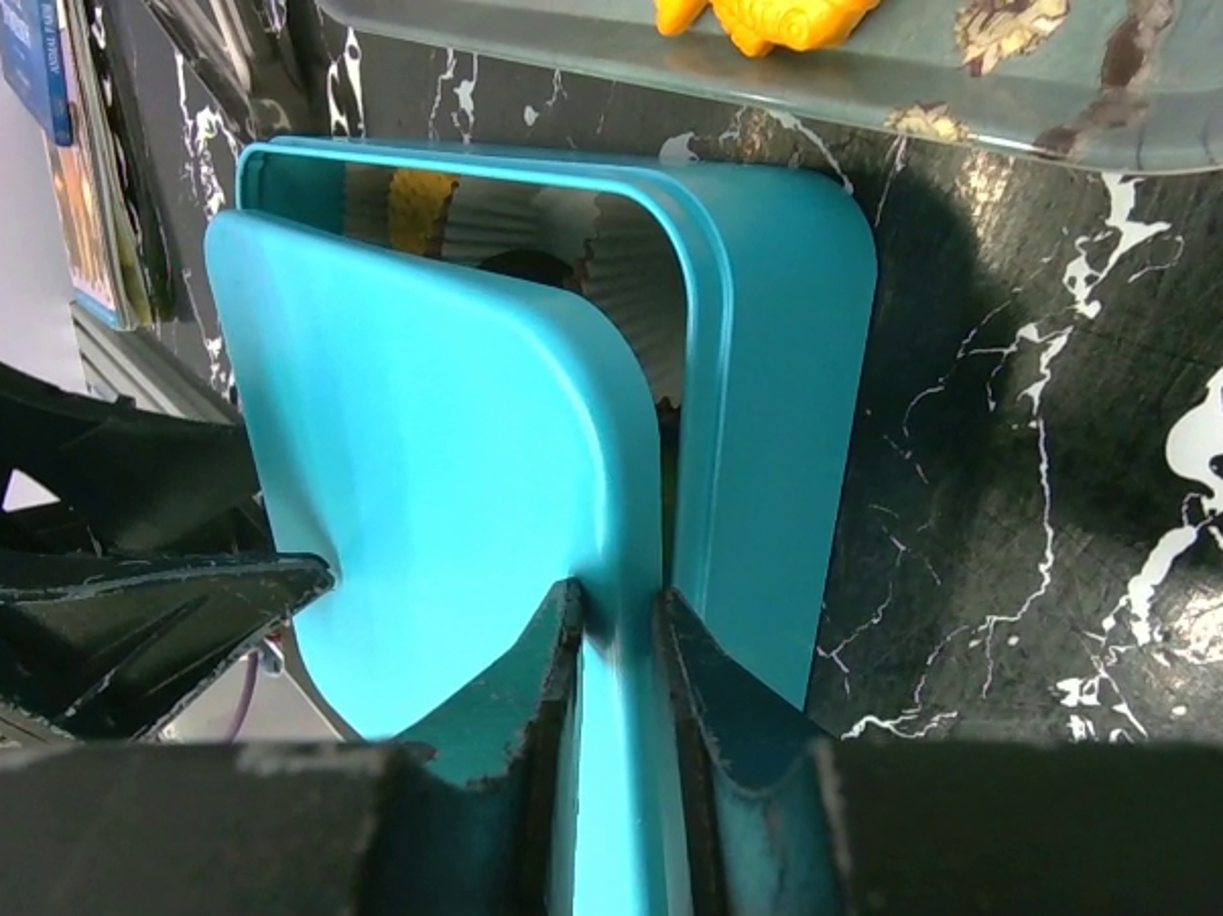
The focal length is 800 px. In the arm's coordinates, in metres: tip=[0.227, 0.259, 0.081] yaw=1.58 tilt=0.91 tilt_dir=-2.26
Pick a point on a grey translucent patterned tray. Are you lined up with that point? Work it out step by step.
Grey translucent patterned tray: at (1142, 86)
Where the gripper would land if lowered straight down: (620, 599)
Error right in the picture ~ 0.056 m
Error up in the picture ~ 0.086 m
Picture right, in the arm's axes = (cos(yaw), sin(yaw)) = (cos(1.58), sin(1.58)) = (-0.009, 1.000)
Picture up, in the arm's axes = (-sin(yaw), cos(yaw)) = (-1.000, -0.009)
Move = error right * picture right + error up * picture up = 0.056 * (-0.009, 1.000) + 0.086 * (-1.000, -0.009) = (-0.087, 0.055) m
Target = tip + move = (0.227, 0.259) + (-0.087, 0.055) = (0.140, 0.314) m
Distance to move = sqrt((-0.087)**2 + 0.055**2) = 0.103 m
Lined up (within 0.02 m)? 0.103 >= 0.02, so no
